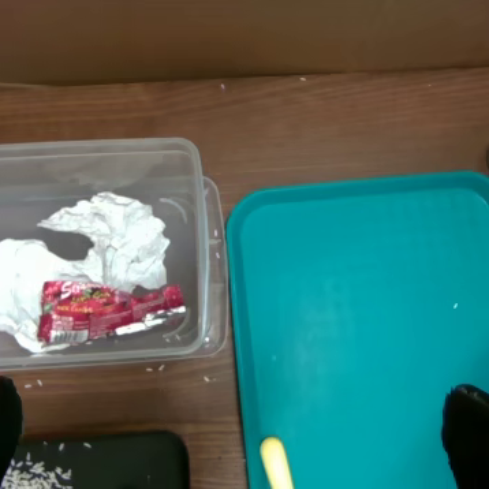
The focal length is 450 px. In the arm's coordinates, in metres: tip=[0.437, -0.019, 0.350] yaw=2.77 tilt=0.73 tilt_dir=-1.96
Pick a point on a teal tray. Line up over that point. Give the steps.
Teal tray: pixel (388, 312)
Going straight down, the gripper lands at: (226, 377)
Gap right in the image ≈ 0.164 m
Gap up in the image ≈ 0.065 m
Image right, in the arm's axes = (cos(yaw), sin(yaw)) = (cos(2.77), sin(2.77)) = (-0.932, 0.363)
Image up, in the arm's axes = (-sin(yaw), cos(yaw)) = (-0.363, -0.932)
Move = gap right × image right + gap up × image up = 0.164 × (-0.932, 0.363) + 0.065 × (-0.363, -0.932) = (-0.176, -0.001) m
Goal = tip + move = (0.437, -0.019) + (-0.176, -0.001) = (0.261, -0.020) m
Distance to move = √((-0.176)² + (-0.001)²) = 0.176 m
Already lined up (within 0.02 m)? 0.176 ≥ 0.02, so no
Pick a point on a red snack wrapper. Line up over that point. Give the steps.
Red snack wrapper: pixel (90, 312)
Going straight down, the gripper lands at: (226, 377)
Gap right in the image ≈ -0.128 m
Gap up in the image ≈ 0.059 m
Image right, in the arm's axes = (cos(yaw), sin(yaw)) = (cos(2.77), sin(2.77)) = (-0.932, 0.363)
Image up, in the arm's axes = (-sin(yaw), cos(yaw)) = (-0.363, -0.932)
Move = gap right × image right + gap up × image up = -0.128 × (-0.932, 0.363) + 0.059 × (-0.363, -0.932) = (0.098, -0.101) m
Goal = tip + move = (0.437, -0.019) + (0.098, -0.101) = (0.535, -0.120) m
Distance to move = √(0.098² + (-0.101)²) = 0.141 m
Already lined up (within 0.02 m)? 0.141 ≥ 0.02, so no
